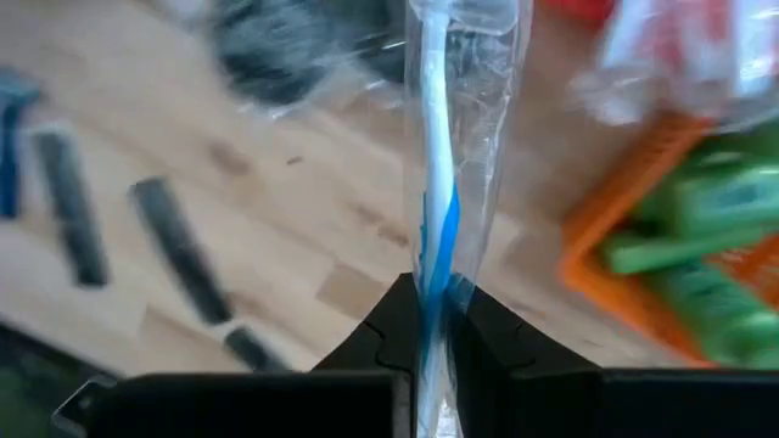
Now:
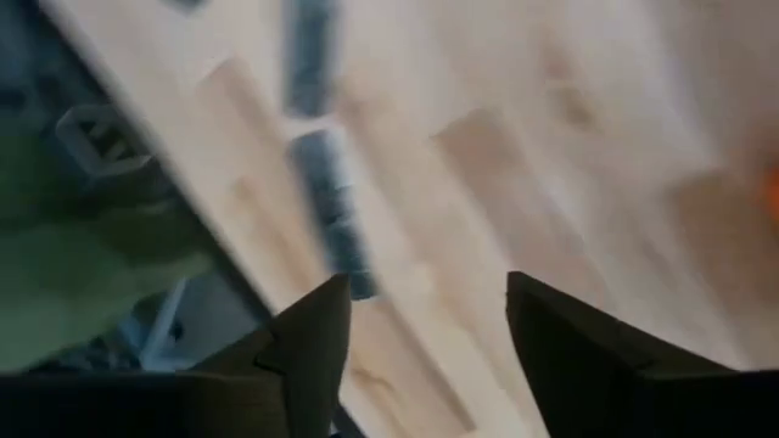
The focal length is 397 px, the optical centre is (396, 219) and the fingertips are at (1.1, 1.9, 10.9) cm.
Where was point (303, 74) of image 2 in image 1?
[204, 297]
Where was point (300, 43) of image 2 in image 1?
[187, 283]
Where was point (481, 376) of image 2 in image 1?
out of view
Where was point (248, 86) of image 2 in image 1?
[173, 319]
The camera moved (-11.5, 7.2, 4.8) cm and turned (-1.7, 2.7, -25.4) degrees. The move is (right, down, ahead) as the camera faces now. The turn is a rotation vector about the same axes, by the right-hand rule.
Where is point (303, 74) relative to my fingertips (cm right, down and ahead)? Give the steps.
Match in image 1: (204, 297)
Lens distortion: small
Without the rotation = (204, 297) rotated by (1.7, -2.7, 25.4) degrees = (168, 191)
Parallax in x = 168 - 303 = -135 px
Pixels from centre = 168 - 396 = -228 px
Depth = (focal length · move right - pixels from centre · move ahead) / parallax = (397 · (-11.5) - (-228) · 4.8) / (-135) = (-4565.5 - (-1094.4)) / (-135) = -3471.1 / (-135) = 25.7 cm
Right of the camera = (x - centre x) · depth / focal length = (303 - 396) · 25.7 / 397 = -6.0 cm
Down from the camera = (y - centre y) · depth / focal length = (74 - 219) · 25.7 / 397 = -9.4 cm
From the fingertips = (right, down, depth) - fingertips = (-6.0, -9.4, 25.7) - (1.1, 1.9, 10.9) = (-7.1, -11.3, 14.8) cm
Would closing now pinch that exact spot? no
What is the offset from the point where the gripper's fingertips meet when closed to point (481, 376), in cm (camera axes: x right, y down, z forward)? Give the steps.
Match in image 1: out of view, so can't triangulate
Estimated depth ≈ 29.5 cm
Right of the camera = (x - centre x) · depth / focal length = (481 - 396) · 29.5 / 397 = 6.3 cm
Down from the camera = (y - centre y) · depth / focal length = (376 - 219) · 29.5 / 397 = 11.7 cm
From the fingertips = (right, down, depth) - fingertips = (6.3, 11.7, 29.5) - (1.1, 1.9, 10.9) = (5.2, 9.8, 18.6) cm
Would closing now pinch that exact spot? no
